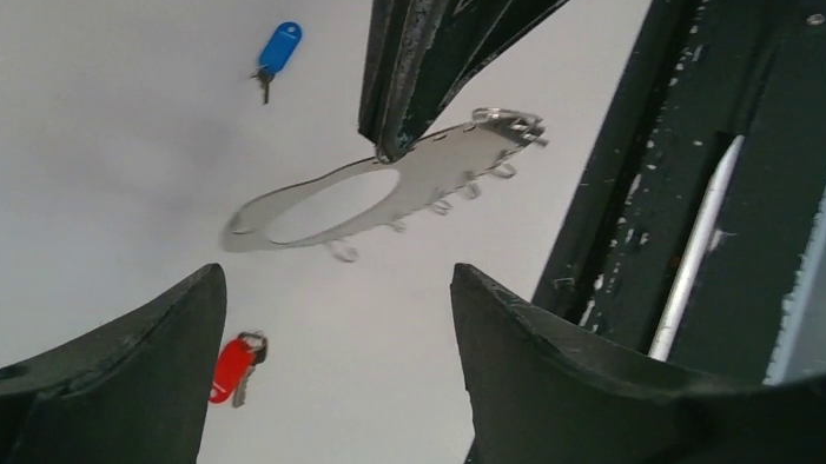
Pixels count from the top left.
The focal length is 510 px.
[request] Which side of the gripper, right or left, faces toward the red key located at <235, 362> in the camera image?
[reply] left
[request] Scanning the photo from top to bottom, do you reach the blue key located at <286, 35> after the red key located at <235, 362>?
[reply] no
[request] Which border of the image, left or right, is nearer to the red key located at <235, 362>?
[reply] left
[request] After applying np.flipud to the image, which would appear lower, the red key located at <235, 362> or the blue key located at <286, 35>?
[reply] the blue key
